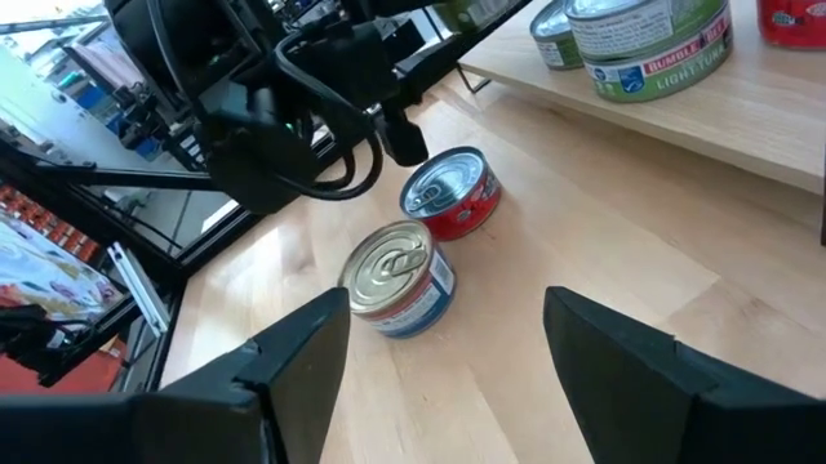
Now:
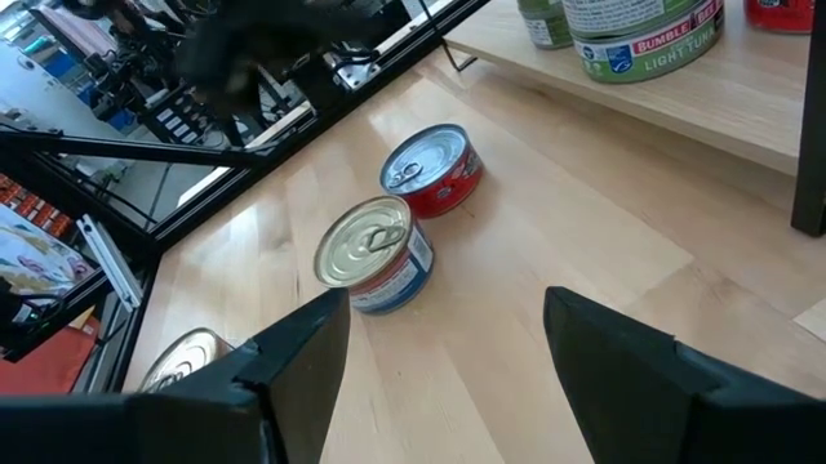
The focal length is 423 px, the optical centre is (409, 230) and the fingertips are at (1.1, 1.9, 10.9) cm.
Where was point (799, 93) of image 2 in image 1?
[818, 111]
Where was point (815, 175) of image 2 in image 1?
out of view
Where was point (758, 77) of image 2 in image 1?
[773, 95]
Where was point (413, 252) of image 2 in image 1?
[435, 276]
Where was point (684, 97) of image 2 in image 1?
[698, 115]
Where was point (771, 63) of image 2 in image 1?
[786, 80]
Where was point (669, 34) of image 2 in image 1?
[679, 53]
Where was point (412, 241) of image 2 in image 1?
[434, 265]
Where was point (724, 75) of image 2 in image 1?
[738, 92]
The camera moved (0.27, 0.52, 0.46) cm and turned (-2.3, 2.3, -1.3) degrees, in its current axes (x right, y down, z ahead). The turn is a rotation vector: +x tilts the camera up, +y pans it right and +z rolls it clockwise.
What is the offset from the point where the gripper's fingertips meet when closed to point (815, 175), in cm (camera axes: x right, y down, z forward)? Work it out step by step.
Same point in image 1: out of view, so can't triangulate
Estimated depth ≈ 17.7 cm
Right of the camera ≈ 17.2 cm
Down from the camera ≈ -2.3 cm
From the fingertips = (right, down, depth) − fingertips = (17.2, -2.3, 17.7) − (1.1, 1.9, 10.9) = (16.1, -4.2, 6.8) cm
If I closed now, would that point be between the fingertips? no
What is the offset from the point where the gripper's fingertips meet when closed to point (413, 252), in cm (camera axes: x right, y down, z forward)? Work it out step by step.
Same point in image 1: (435, 276)
Lens distortion: small
Without the rotation = (435, 276) rotated by (2.3, -2.3, 1.3) degrees = (417, 259)
Disparity in y = 259 − 252 = 7 px, too small to triangulate
Estimated depth ≈ 29.5 cm
Right of the camera = (x − centre x) × depth / focal length = (413 − 409) × 29.5 / 423 = 0.3 cm
Down from the camera = (y − centre y) × depth / focal length = (252 − 230) × 29.5 / 423 = 1.5 cm
From the fingertips = (right, down, depth) − fingertips = (0.3, 1.5, 29.5) − (1.1, 1.9, 10.9) = (-0.8, -0.4, 18.6) cm
If I closed now, would that point be between the fingertips? no
